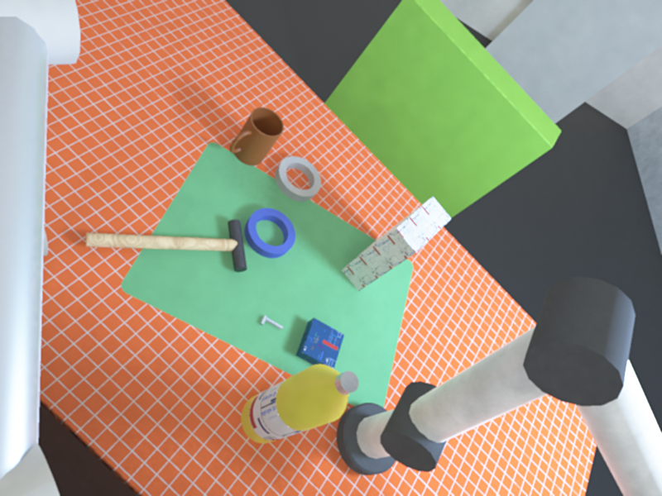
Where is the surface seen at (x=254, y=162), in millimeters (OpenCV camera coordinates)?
(-178, -199, 1188)

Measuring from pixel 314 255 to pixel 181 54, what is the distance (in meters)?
0.586

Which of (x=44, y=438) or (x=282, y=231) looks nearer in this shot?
(x=282, y=231)

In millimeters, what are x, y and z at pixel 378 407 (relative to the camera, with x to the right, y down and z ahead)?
(97, 326, 1049)

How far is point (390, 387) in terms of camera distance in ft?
3.700

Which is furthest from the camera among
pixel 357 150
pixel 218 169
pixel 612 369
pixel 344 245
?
pixel 357 150

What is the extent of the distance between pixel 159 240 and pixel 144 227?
2.03 inches

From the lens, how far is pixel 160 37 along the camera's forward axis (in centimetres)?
122.8

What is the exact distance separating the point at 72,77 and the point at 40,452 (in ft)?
3.162

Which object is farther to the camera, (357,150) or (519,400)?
(357,150)

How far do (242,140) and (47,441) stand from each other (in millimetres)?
920

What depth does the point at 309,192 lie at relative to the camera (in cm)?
122.0

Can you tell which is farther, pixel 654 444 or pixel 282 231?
pixel 282 231

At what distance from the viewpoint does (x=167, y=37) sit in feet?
4.067

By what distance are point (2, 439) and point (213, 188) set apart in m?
0.860

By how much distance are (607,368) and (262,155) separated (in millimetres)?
848

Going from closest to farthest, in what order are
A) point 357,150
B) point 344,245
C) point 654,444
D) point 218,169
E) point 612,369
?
point 612,369, point 654,444, point 218,169, point 344,245, point 357,150

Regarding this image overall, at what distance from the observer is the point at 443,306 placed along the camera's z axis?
131.4cm

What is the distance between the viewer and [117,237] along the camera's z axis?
0.939 metres

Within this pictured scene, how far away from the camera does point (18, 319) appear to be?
322mm

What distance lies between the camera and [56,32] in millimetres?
396

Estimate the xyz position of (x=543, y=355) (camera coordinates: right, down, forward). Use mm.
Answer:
(238, 120, 574)

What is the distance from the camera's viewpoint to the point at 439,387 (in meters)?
0.809
